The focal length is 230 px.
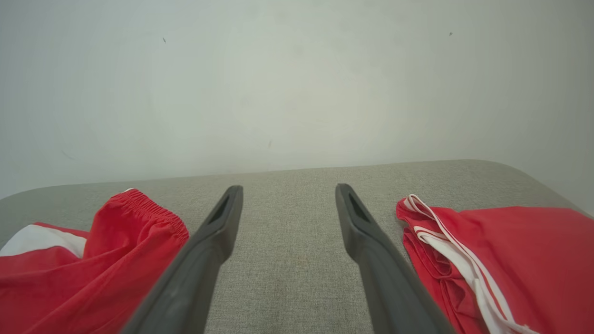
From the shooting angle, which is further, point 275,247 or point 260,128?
point 260,128

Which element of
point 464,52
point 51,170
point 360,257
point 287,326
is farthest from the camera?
point 51,170

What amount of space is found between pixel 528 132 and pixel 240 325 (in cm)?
63.0

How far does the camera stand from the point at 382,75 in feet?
1.454

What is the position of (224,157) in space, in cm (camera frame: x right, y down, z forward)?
(-17.2, -2.1, 55.4)

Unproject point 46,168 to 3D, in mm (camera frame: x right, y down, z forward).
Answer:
(-666, 4, 593)

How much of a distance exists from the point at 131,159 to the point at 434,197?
0.648 metres

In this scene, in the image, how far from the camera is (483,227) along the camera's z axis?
0.652ft

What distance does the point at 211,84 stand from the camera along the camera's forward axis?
477 millimetres

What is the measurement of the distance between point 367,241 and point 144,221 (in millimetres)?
201

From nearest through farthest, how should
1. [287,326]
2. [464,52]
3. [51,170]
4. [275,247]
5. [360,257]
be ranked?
[360,257] → [287,326] → [275,247] → [464,52] → [51,170]

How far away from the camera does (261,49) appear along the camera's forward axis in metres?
0.438

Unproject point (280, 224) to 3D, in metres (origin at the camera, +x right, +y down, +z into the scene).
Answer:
(-0.019, 0.067, 0.269)

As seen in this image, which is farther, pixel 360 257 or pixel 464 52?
pixel 464 52

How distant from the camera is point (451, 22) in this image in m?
0.388

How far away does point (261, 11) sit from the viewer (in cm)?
40.5

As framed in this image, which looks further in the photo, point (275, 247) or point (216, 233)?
point (275, 247)

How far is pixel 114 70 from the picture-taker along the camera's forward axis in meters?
0.477

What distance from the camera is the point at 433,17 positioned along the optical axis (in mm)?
386

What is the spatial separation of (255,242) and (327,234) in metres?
0.077

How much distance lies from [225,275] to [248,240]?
0.046 meters

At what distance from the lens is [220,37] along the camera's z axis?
433 mm

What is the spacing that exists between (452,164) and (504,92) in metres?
0.203
